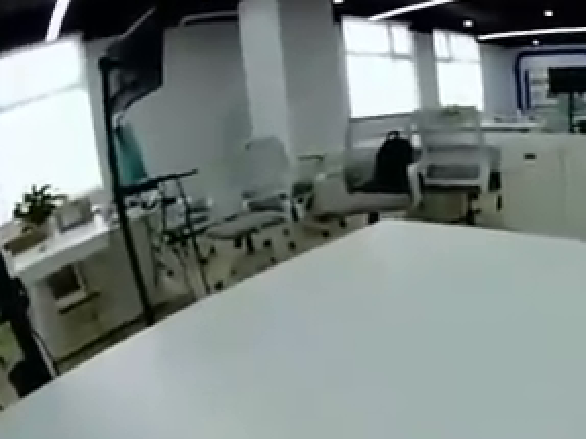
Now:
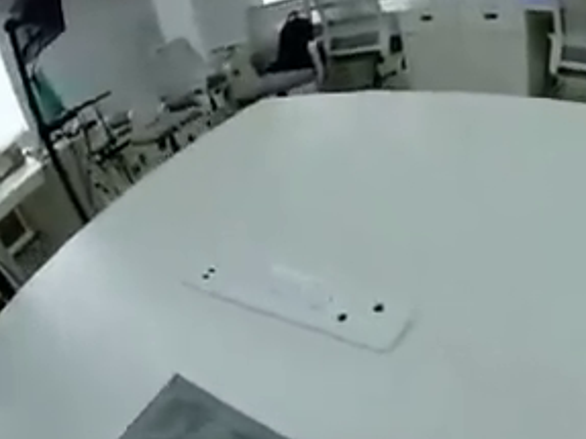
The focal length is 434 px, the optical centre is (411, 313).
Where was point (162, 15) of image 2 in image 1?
[254, 109]
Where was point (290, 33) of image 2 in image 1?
[389, 153]
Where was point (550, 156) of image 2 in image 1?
out of view
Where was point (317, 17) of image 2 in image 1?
[417, 141]
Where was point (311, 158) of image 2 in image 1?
[489, 312]
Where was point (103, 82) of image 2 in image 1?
[186, 163]
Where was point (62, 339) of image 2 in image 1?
out of view
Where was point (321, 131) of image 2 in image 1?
[486, 275]
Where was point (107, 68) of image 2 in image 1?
[192, 149]
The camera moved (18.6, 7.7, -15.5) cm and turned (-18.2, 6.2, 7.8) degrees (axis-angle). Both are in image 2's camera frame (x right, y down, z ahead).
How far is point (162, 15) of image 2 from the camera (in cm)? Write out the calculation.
Match in image 1: (254, 109)
Lens distortion: too large to triangulate
Depth ≈ 295.0 cm
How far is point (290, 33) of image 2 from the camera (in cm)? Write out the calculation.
Match in image 1: (389, 153)
Lens distortion: too large to triangulate
Depth ≈ 217.8 cm
